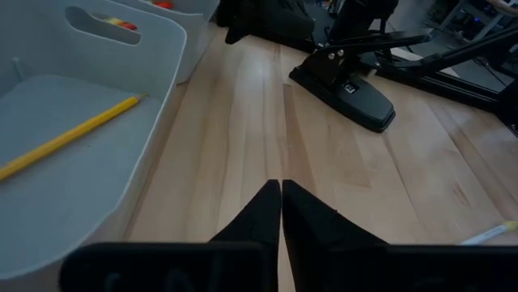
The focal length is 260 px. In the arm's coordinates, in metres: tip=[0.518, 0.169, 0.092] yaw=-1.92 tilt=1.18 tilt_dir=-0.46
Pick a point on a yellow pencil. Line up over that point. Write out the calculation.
Yellow pencil: at (69, 139)
Going straight down, the gripper lands at: (238, 279)
Gap right in the picture ≈ -0.137 m
Gap up in the picture ≈ 0.078 m
Picture right, in the arm's axes = (cos(yaw), sin(yaw)) = (cos(-1.92), sin(-1.92)) = (-0.342, -0.940)
Picture up, in the arm's axes = (-sin(yaw), cos(yaw)) = (0.940, -0.342)
Move = gap right × picture right + gap up × picture up = -0.137 × (-0.342, -0.940) + 0.078 × (0.940, -0.342) = (0.120, 0.102) m
Goal = tip + move = (0.518, 0.169) + (0.120, 0.102) = (0.638, 0.271) m
Length of the move = √(0.120² + 0.102²) = 0.157 m
Lined up before the move (within 0.02 m)? 0.157 ≥ 0.02, so no
